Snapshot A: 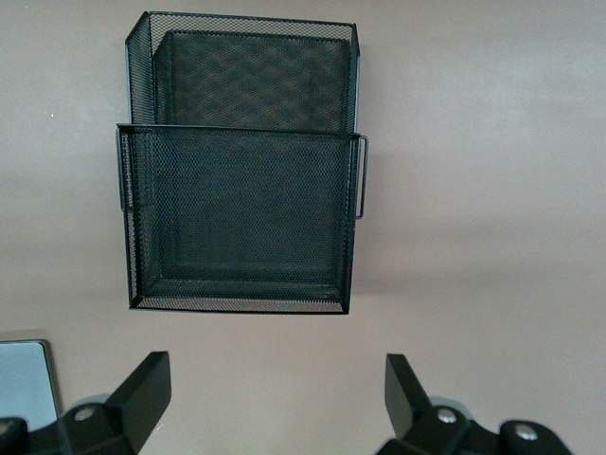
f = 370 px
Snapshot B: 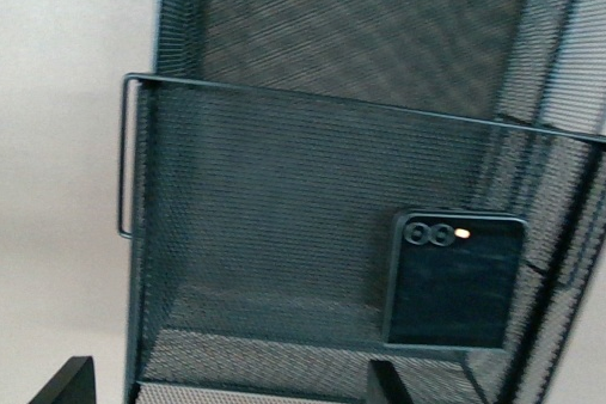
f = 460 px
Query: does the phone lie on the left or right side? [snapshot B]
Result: Right
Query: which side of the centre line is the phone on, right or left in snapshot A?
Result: Left
